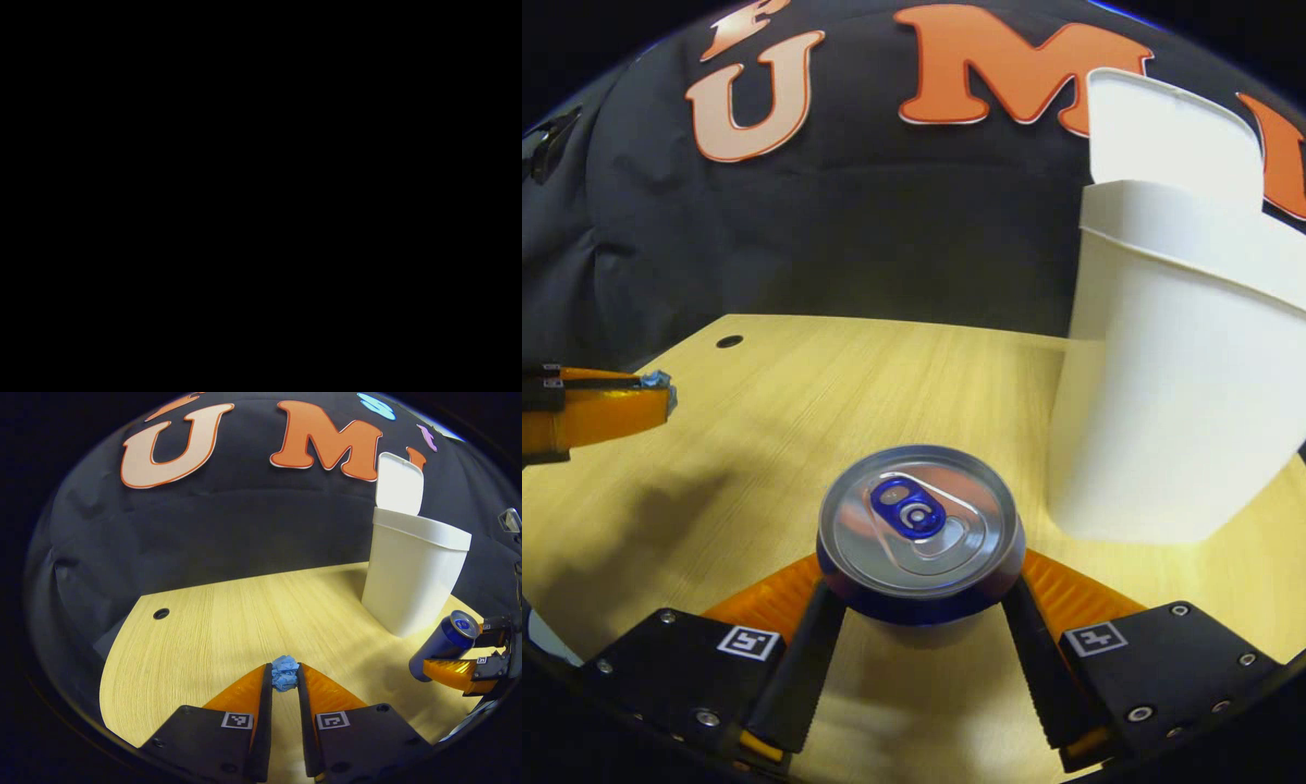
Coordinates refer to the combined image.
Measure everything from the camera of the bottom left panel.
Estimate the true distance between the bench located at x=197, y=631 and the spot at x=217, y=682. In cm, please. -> About 15 cm apart.
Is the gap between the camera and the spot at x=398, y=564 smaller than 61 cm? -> Yep.
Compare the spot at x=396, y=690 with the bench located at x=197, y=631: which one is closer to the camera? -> The nearer one is the spot at x=396, y=690.
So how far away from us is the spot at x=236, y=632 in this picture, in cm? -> Somewhere near 36 cm.
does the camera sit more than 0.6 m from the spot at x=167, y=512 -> Nope.
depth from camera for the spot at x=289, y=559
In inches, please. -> Around 22 in.
